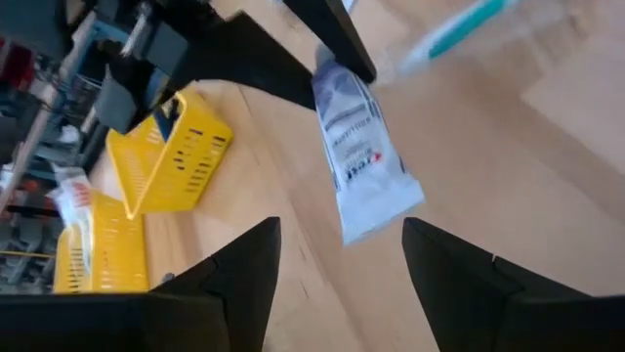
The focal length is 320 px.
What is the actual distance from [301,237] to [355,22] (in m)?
0.156

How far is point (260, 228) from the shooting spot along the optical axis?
97mm

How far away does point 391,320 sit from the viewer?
16.0cm

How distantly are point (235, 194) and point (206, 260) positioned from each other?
7.92 inches

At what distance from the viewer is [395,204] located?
0.345 feet

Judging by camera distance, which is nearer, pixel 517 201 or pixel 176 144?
pixel 517 201

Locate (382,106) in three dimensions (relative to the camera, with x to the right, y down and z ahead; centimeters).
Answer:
(4.1, -4.5, 19.5)

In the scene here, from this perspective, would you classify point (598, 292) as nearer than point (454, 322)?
No

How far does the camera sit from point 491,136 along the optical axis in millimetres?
150

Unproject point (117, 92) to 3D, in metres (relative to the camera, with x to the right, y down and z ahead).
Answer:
(-0.093, -0.041, 0.148)

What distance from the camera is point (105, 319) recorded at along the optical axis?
0.115 ft

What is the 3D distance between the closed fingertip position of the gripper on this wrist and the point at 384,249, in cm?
7.0

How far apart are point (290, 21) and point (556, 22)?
0.201 metres

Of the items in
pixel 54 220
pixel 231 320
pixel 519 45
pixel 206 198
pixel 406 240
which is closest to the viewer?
pixel 231 320

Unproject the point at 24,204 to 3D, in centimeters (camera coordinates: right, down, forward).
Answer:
(-219.0, 19.5, 236.3)

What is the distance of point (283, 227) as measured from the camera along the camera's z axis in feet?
0.739

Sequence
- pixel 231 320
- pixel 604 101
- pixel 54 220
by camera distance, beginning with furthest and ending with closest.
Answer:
pixel 54 220 → pixel 604 101 → pixel 231 320

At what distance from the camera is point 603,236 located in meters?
0.116

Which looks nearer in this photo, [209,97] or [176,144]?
[176,144]

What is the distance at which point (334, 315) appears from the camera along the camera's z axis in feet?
0.596

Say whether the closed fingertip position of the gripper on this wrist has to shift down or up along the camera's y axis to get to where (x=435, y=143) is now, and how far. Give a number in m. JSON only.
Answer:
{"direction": "up", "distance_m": 0.038}

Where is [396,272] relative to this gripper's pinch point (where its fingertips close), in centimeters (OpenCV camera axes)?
(3.2, 2.9, 5.4)

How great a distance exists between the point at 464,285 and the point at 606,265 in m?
0.085

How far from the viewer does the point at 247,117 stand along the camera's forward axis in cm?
28.7

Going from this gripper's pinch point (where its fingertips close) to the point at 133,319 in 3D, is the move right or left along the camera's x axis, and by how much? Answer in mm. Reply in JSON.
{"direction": "left", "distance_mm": 30}

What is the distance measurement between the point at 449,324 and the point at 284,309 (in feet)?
0.486

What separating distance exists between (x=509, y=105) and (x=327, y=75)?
0.087 meters
